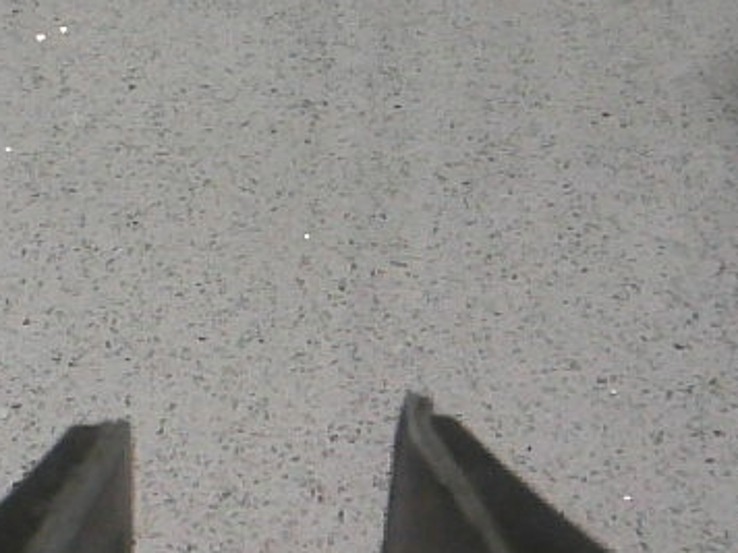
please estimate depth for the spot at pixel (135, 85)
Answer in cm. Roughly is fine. Somewhere near 44 centimetres.
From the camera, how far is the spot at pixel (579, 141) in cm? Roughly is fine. I'd say 43 centimetres.
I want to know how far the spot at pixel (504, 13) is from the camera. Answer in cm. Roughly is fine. Close to 48 centimetres.
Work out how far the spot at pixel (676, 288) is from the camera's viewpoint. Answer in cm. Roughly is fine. Its depth is about 38 centimetres.
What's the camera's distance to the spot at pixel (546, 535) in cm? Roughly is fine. The depth is 9 centimetres.
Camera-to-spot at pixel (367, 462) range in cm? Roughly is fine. 33 centimetres or so.
